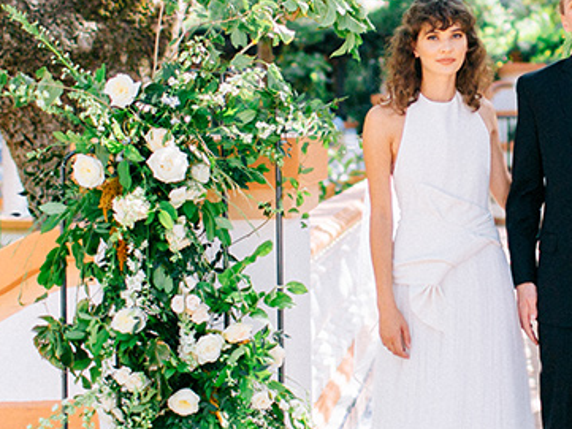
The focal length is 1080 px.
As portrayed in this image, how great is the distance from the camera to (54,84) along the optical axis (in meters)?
3.30

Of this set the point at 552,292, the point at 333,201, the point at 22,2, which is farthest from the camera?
the point at 333,201

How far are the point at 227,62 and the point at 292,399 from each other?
3.64 feet

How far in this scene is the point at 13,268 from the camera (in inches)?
168

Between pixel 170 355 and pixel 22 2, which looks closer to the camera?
pixel 170 355

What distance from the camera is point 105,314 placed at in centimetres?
348

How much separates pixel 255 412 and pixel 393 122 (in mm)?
1030

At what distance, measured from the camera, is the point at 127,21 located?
465 cm

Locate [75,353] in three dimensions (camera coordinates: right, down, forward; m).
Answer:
(-0.64, 0.43, 3.54)

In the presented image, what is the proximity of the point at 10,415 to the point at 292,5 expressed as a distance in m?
1.88

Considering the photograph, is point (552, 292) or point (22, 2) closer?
point (552, 292)

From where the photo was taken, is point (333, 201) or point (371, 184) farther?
point (333, 201)

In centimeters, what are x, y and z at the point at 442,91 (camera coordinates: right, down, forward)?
(50, -39, 341)

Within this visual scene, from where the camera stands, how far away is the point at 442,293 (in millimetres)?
3404

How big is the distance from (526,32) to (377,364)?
18524 millimetres

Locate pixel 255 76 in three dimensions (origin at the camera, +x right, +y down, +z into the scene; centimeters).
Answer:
(-9, -44, 352)

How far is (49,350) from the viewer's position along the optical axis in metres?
3.48

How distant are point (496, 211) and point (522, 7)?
11127 millimetres

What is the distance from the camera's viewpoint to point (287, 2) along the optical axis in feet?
11.3

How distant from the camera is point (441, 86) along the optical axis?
3404 mm

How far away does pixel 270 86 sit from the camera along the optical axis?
357cm

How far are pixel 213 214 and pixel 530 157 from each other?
0.99 meters

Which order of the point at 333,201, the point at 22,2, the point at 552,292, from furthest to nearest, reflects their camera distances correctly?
the point at 333,201 → the point at 22,2 → the point at 552,292
